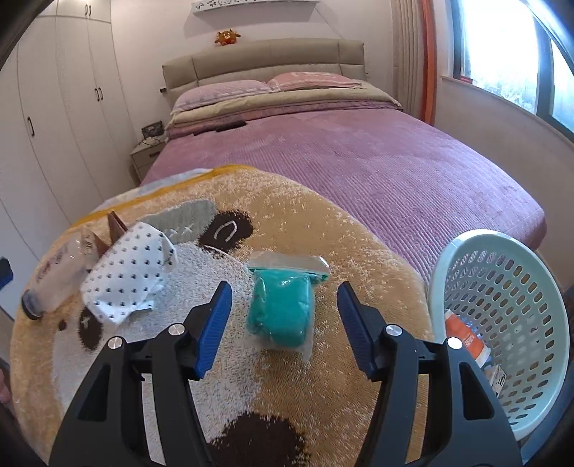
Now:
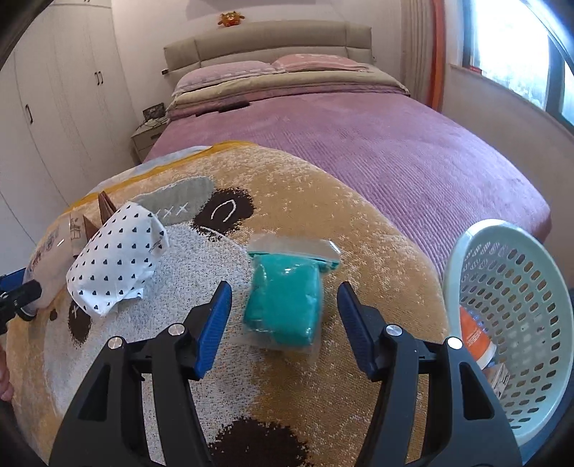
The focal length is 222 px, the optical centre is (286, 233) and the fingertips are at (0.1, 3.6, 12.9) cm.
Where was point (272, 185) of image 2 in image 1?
[269, 207]
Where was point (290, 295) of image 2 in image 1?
[286, 303]
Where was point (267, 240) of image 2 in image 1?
[265, 257]
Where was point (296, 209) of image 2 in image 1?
[290, 229]
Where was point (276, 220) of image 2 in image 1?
[273, 239]
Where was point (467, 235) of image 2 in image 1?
[453, 245]
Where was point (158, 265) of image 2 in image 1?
[167, 280]
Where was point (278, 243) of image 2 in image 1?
[275, 259]
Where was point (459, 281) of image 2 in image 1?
[443, 288]
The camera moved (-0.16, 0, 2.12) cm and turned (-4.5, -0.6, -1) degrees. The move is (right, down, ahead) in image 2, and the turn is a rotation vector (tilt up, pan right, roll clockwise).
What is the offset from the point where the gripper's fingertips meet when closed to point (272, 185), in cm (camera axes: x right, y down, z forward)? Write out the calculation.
In image 1: (269, 207)
Lens distortion: small
Without the rotation = (269, 207) rotated by (4.5, 0.6, 1) degrees = (272, 189)
Disparity in y = 189 − 185 = 4 px, too small to triangulate
Estimated depth ≈ 19.7 cm
Right of the camera = (x − centre x) × depth / focal length = (272 − 286) × 19.7 / 222 = -1.2 cm
Down from the camera = (y − centre y) × depth / focal length = (185 − 233) × 19.7 / 222 = -4.3 cm
Offset = (right, down, depth) − fingertips = (-1.2, -4.3, 19.7) − (0.1, 3.6, 12.9) = (-1.3, -7.9, 6.8) cm
If I closed now, would that point be between the fingertips? no
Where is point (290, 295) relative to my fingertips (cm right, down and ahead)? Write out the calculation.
In image 1: (286, 303)
Lens distortion: too large to triangulate
Estimated depth ≈ 10.7 cm
Right of the camera = (x − centre x) × depth / focal length = (290 − 286) × 10.7 / 222 = 0.2 cm
Down from the camera = (y − centre y) × depth / focal length = (295 − 233) × 10.7 / 222 = 3.0 cm
Offset = (right, down, depth) − fingertips = (0.2, 3.0, 10.7) − (0.1, 3.6, 12.9) = (0.1, -0.6, -2.2) cm
If I closed now, would that point be between the fingertips? maybe
